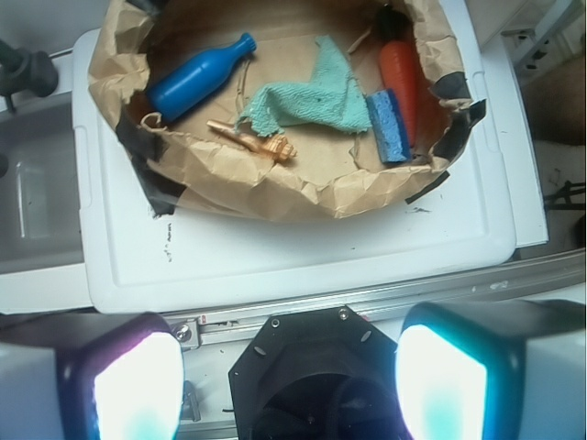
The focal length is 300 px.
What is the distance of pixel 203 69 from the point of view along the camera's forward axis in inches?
10.94

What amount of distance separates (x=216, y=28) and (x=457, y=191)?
297mm

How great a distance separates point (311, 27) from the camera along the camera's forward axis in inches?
11.80

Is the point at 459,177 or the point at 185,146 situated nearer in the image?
the point at 185,146

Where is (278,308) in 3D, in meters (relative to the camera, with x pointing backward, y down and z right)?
(-0.297, 0.083, 0.000)

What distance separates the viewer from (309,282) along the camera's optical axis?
0.298 m

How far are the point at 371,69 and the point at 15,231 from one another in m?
0.418

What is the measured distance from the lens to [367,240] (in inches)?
11.85

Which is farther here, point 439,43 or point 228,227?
point 228,227

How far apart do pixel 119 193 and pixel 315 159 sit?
0.199m

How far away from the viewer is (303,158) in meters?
0.294

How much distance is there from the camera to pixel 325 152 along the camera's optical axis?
0.967ft

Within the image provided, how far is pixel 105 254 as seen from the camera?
0.300m

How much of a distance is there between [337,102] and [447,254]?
0.611 ft

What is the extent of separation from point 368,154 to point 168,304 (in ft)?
0.804

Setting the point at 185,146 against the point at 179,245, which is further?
the point at 179,245

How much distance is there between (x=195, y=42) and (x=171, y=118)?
0.087 metres

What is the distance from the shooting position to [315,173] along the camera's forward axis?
0.960 feet

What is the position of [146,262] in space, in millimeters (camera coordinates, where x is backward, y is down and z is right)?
(-299, 38, -132)

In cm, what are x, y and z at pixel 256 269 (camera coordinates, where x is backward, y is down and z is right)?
(-29.9, 4.5, -2.2)

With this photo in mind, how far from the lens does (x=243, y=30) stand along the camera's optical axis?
0.982 ft
